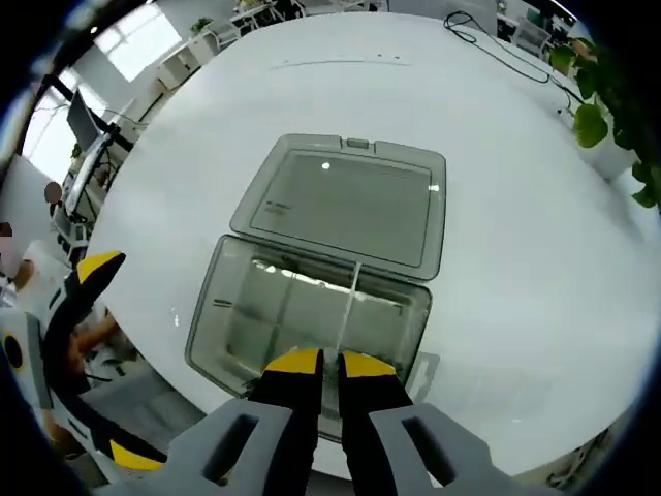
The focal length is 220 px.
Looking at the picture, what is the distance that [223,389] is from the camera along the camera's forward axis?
0.124m

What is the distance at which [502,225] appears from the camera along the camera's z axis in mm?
162

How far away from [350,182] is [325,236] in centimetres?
5.2

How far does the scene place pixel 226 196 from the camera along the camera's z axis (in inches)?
9.10

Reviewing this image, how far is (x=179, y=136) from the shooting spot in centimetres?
31.7

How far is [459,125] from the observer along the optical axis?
0.662 feet

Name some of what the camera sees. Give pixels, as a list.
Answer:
- clear divider (355, 300)

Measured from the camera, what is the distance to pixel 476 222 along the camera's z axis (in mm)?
169

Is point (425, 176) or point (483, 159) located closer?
point (425, 176)

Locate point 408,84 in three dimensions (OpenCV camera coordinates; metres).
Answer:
(0.115, -0.250, 0.238)

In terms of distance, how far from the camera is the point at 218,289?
0.535 ft

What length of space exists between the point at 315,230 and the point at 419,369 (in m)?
0.121

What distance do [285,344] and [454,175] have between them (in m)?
0.226

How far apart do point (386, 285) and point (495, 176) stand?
175mm

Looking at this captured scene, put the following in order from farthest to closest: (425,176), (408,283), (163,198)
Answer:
(163,198) → (425,176) → (408,283)

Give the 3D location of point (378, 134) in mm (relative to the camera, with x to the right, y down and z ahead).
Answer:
(53, -132, 216)

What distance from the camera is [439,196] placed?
0.495 feet

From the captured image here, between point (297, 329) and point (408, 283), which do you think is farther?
point (297, 329)
